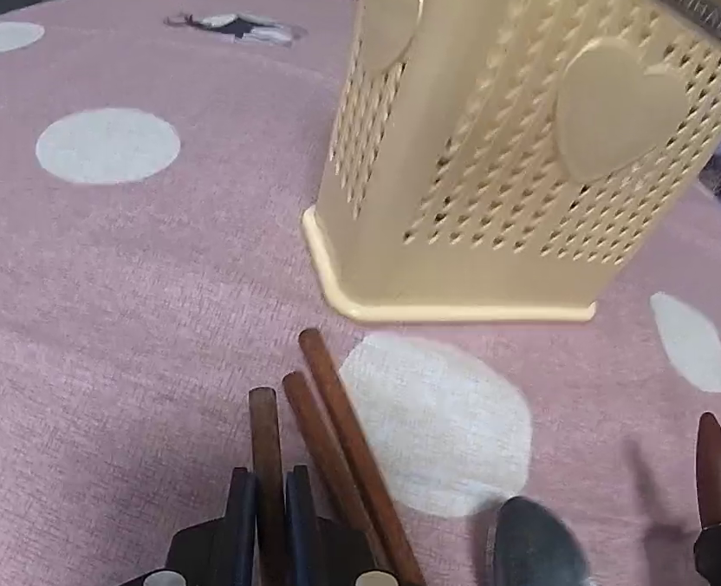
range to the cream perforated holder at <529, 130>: 0.140 metres
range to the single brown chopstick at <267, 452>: 0.133 metres
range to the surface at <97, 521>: 0.112 metres
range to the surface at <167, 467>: 0.128 metres
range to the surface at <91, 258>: 0.170 metres
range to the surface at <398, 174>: 0.147 metres
